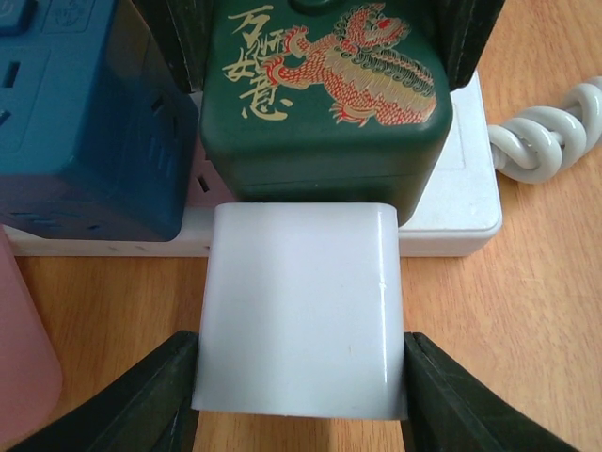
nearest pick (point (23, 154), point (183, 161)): point (23, 154)
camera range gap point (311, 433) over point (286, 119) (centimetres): 5.8
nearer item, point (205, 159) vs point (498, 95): point (205, 159)
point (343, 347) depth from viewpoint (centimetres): 8.2
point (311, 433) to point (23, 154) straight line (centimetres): 12.7
